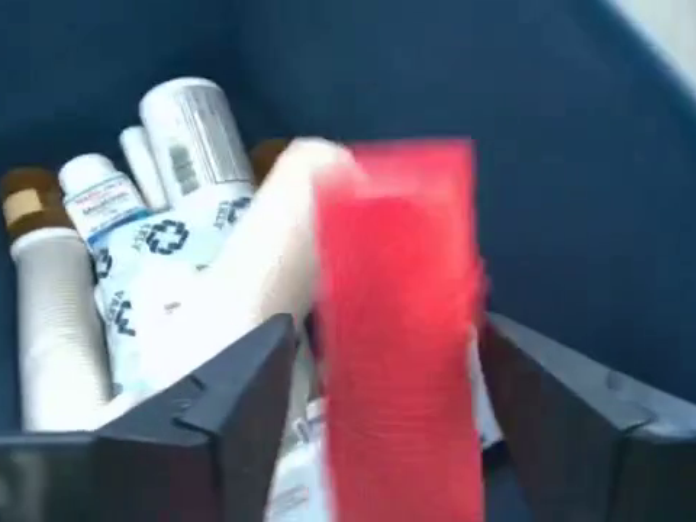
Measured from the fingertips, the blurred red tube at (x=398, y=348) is 0.010 metres away.
